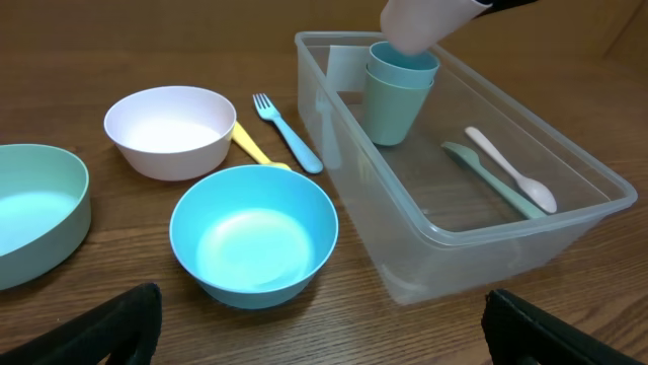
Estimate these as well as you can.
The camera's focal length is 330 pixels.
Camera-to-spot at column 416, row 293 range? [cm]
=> 24.0 cm
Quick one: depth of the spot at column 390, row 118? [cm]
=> 36.2 cm
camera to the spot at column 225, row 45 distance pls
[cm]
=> 55.9 cm
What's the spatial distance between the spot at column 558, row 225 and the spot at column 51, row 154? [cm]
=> 37.6 cm
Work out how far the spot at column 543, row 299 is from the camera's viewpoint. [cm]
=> 27.7 cm
